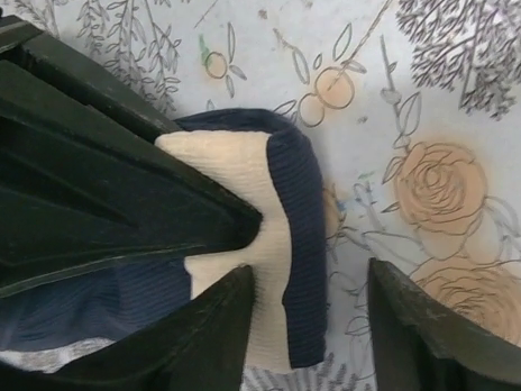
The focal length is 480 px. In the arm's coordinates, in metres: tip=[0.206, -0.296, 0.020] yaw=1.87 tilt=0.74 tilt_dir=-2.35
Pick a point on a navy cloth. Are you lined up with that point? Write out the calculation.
Navy cloth: at (101, 305)
Spot straight below the gripper: (309, 272)
Gap right in the picture ≈ -0.077 m
Gap up in the picture ≈ -0.020 m
Picture right, in the arm's axes = (cos(yaw), sin(yaw)) = (cos(1.87), sin(1.87)) = (-0.295, 0.956)
Picture up, in the arm's axes = (-sin(yaw), cos(yaw)) = (-0.956, -0.295)
Move = gap right × picture right + gap up × picture up = -0.077 × (-0.295, 0.956) + (-0.020) × (-0.956, -0.295) = (0.042, -0.068) m
Target = tip + move = (0.206, -0.296) + (0.042, -0.068) = (0.248, -0.364) m
Distance to move = √(0.042² + (-0.068)²) = 0.080 m
Lined up (within 0.02 m)? 0.080 ≥ 0.02, so no
